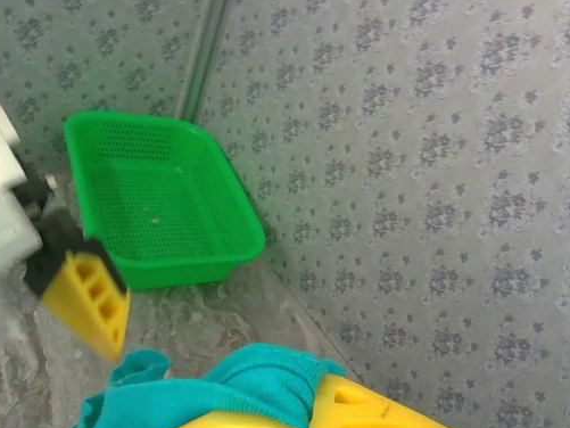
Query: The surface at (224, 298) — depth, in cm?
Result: 72 cm
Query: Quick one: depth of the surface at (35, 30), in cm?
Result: 68 cm
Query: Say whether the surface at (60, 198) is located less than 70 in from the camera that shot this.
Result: Yes
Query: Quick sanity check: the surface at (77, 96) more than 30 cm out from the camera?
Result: Yes
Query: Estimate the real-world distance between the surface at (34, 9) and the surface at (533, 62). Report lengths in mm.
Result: 666 mm
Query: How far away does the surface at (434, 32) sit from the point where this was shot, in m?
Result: 0.54 m
